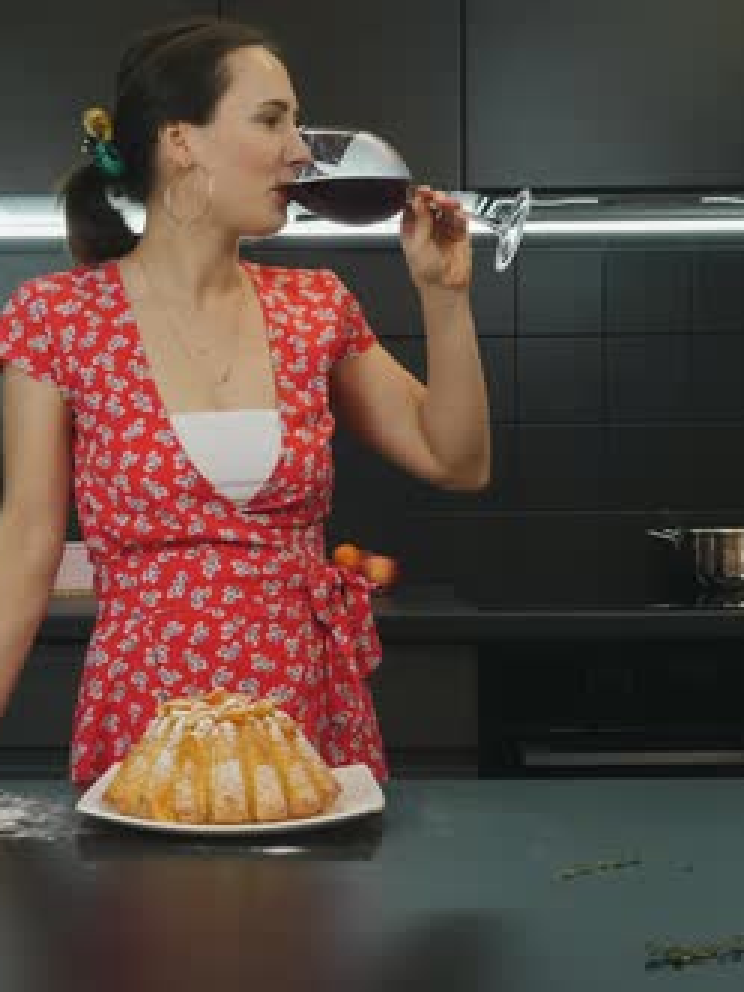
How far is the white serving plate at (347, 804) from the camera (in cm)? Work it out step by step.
Endpoints: (75, 801), (386, 800)
Real size ≈ 24.4 cm
Size in pixels = sqrt((386 - 75)^2 + (801 - 800)^2) = 311 px
Focal length ≈ 1890 px
Distance = focal length * real size / size in pixels = 1890 * 24.4 / 311 = 148.3 cm
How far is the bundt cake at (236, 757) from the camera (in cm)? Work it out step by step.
Endpoints: (102, 793), (340, 787)
Real size ≈ 18.4 cm
Size in pixels = sqrt((340 - 102)^2 + (793 - 787)^2) = 238 px
Distance = focal length * real size / size in pixels = 1890 * 18.4 / 238 = 146.1 cm
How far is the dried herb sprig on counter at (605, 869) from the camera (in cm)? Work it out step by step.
Endpoints: (559, 874), (641, 859)
Real size ≈ 6.1 cm
Size in pixels = sqrt((641 - 559)^2 + (874 - 859)^2) = 83 px
Distance = focal length * real size / size in pixels = 1890 * 6.1 / 83 = 138.9 cm
